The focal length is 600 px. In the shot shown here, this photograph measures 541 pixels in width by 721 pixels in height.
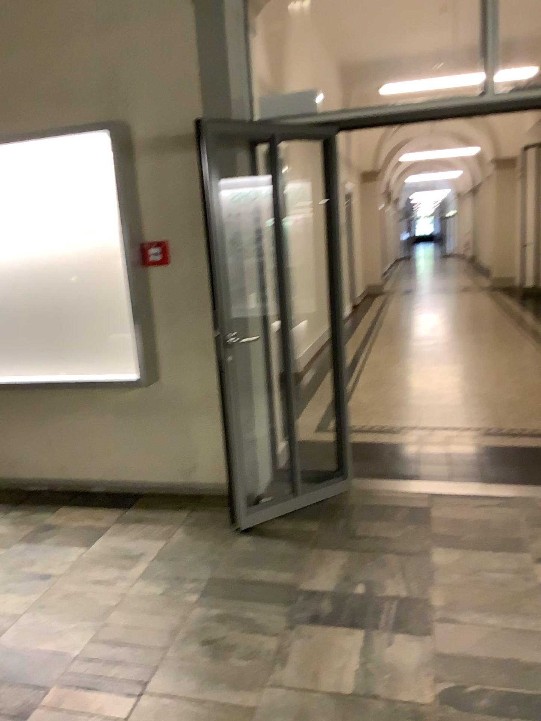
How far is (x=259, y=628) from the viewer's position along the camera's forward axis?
243 centimetres

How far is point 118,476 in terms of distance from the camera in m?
3.83

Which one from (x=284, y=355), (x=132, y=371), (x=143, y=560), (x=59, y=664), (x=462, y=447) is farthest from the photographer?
(x=462, y=447)

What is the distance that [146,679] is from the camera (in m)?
2.19

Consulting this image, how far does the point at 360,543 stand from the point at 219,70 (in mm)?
2587

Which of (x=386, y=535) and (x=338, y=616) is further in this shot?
(x=386, y=535)

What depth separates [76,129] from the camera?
3.45 meters

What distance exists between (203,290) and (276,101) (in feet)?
3.86

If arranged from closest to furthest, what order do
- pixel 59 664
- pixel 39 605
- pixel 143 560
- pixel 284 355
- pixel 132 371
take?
1. pixel 59 664
2. pixel 39 605
3. pixel 143 560
4. pixel 284 355
5. pixel 132 371

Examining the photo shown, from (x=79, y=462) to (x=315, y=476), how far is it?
1.53 metres

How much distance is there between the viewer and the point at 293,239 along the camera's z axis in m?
3.53

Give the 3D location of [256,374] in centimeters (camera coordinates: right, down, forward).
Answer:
(-8, 13, 366)

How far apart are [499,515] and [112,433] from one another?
2323 mm

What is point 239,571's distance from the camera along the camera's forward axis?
285 centimetres

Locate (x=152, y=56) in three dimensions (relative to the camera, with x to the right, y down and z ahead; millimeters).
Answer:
(-641, -1622, 3270)

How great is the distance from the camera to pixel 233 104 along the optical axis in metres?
3.22

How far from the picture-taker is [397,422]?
192 inches

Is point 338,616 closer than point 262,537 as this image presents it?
Yes

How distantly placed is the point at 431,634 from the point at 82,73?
333 centimetres

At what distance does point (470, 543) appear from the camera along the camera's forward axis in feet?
9.72

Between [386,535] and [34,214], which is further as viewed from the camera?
[34,214]

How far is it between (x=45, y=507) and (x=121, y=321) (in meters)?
1.27

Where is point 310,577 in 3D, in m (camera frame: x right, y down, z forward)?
(0.19, 1.04, 2.77)
